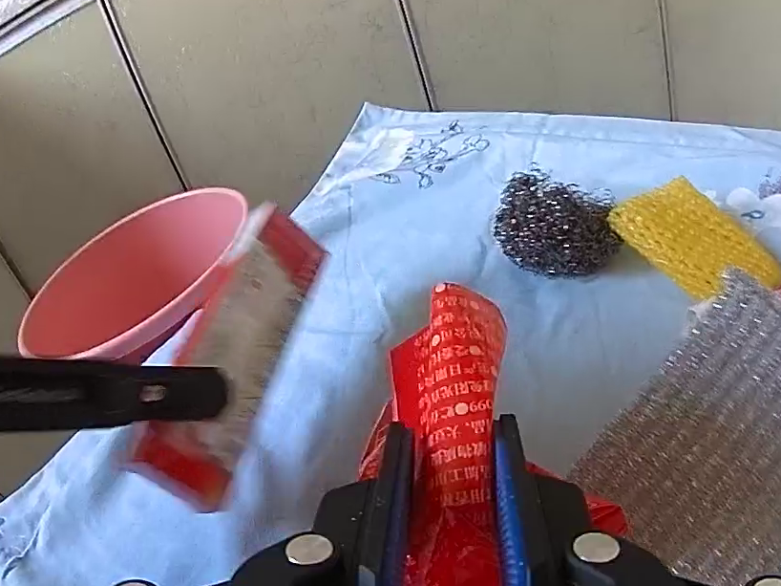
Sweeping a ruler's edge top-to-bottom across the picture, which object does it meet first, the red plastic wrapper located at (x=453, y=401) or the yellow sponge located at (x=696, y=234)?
The yellow sponge

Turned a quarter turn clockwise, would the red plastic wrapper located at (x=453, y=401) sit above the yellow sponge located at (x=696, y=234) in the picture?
Yes

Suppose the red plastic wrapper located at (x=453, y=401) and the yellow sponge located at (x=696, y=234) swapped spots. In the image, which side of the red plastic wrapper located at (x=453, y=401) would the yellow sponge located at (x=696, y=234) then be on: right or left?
Left

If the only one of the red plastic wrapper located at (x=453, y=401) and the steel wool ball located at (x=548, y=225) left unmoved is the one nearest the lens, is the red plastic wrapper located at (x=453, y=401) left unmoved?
Yes

